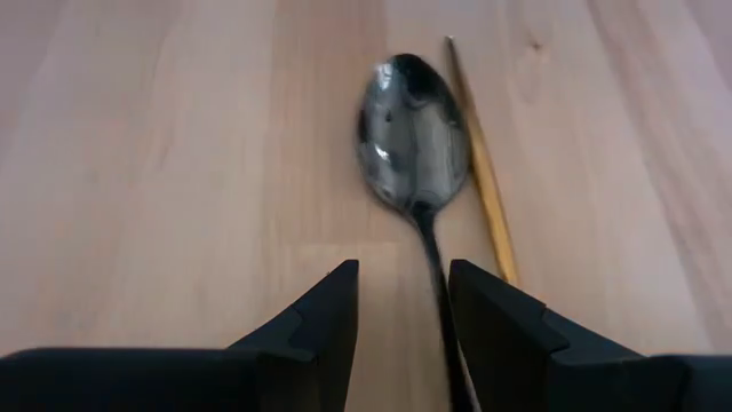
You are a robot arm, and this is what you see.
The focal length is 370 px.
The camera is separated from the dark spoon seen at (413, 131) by 12.1 cm.
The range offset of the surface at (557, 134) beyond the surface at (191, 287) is 2.5 cm.
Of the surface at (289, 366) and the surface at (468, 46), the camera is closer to the surface at (289, 366).
